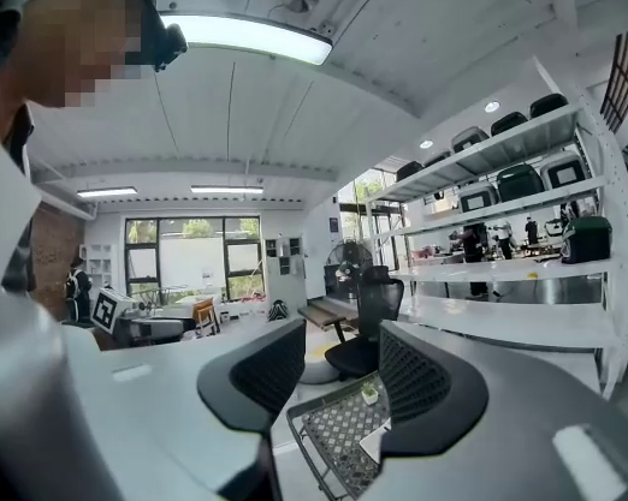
How far off is the spot at pixel (247, 157) from whoever took this picture, in metres? It's 2.51 metres away.
Tell me: the spot at pixel (347, 209) or the spot at pixel (219, 120), which is nearer the camera? Looks like the spot at pixel (219, 120).
Compare the spot at pixel (247, 117) with the spot at pixel (374, 79): which one is closer to the camera? The spot at pixel (374, 79) is closer.
How much more distant than the spot at pixel (408, 242) is the spot at pixel (215, 160), in metres? I'd say 0.41 metres.
How far is it from the spot at pixel (215, 160) over to the spot at pixel (408, 242), in metres? 3.02 metres
Not the pixel distance, the real one: how far is the spot at pixel (247, 117) from the spot at pixel (247, 157), in metres? The distance is about 0.85 metres.
